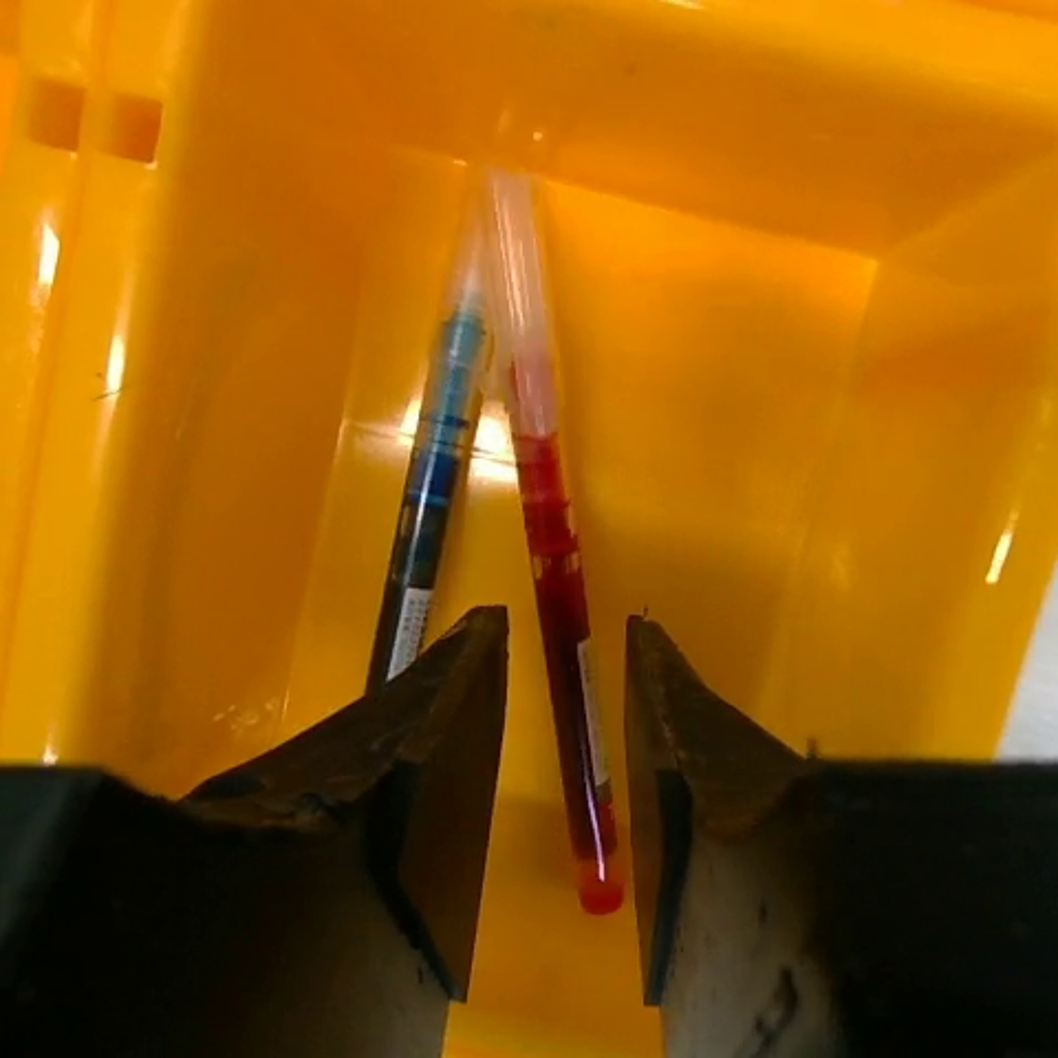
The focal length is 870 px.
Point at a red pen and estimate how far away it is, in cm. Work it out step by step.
Position in the image: (514, 252)
Edge pixels: (500, 170), (599, 913)
Span in pixels = √((599 - 500)² + (913 - 170)²) = 750 px
Real span ≈ 14.6 cm
Distance = focal length × real span / span in pixels = 870 × 14.6 / 750 = 16.9 cm
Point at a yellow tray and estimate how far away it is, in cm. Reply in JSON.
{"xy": [851, 225], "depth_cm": 15.3}
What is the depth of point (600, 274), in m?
0.171
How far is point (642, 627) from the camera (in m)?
0.135
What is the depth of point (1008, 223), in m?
0.114
